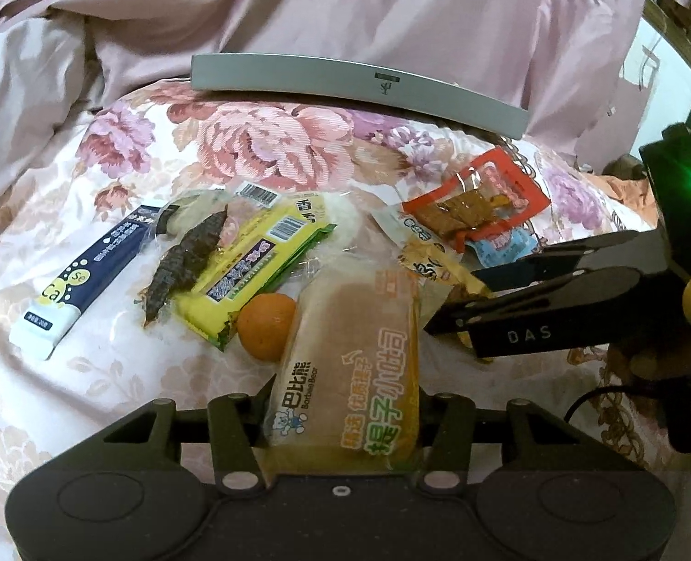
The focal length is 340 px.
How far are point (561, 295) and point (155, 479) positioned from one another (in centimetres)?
15.2

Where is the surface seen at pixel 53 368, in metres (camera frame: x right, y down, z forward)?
(-0.151, 0.043, 0.125)

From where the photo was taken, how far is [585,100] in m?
0.52

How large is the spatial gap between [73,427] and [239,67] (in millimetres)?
295

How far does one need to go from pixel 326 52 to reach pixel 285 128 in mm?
325

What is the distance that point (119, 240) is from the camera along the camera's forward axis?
20.1 cm

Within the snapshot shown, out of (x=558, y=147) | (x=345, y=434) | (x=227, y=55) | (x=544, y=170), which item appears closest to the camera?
(x=345, y=434)

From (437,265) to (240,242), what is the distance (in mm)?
136

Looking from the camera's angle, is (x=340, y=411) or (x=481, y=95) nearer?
(x=340, y=411)

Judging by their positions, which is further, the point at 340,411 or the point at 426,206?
the point at 426,206

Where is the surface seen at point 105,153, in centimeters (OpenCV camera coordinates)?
(-22.7, -12.5, 25.2)

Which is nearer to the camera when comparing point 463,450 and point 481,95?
point 463,450

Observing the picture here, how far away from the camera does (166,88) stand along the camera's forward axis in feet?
0.98

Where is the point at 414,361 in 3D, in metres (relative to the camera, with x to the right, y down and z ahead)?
(0.023, 0.027, 0.112)

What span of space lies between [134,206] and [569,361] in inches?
14.18

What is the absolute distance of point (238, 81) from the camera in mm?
261

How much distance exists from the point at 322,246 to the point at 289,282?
0.105ft

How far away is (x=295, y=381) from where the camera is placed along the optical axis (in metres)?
0.10

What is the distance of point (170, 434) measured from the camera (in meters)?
0.07

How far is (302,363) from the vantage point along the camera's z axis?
0.355ft

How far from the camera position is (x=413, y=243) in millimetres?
260

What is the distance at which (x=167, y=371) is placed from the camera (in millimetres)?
153

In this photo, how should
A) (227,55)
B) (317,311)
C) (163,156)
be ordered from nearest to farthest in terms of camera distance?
(317,311) < (227,55) < (163,156)
